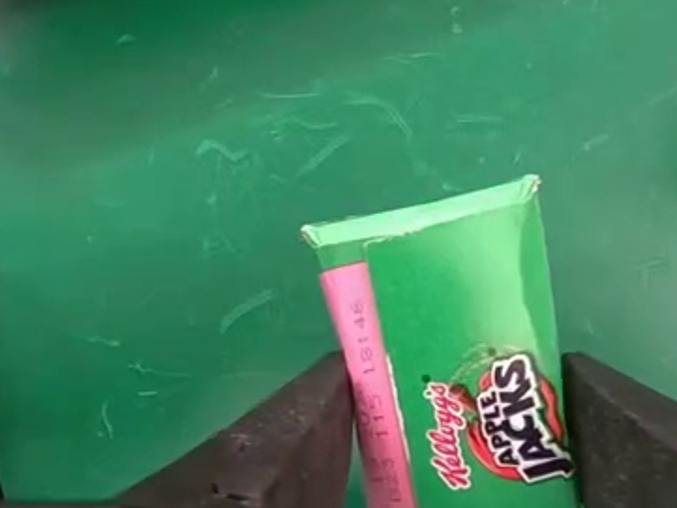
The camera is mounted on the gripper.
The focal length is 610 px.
pixel (300, 276) z-depth - 0.223m
depth to the box at pixel (452, 360) - 0.091m
pixel (17, 165) depth - 0.244m
distance from camera to pixel (389, 409) - 0.093m
pixel (426, 503)/pixel (122, 342) farther from lens - pixel (122, 342)
real distance the box at pixel (452, 360) to pixel (300, 276) - 0.136m
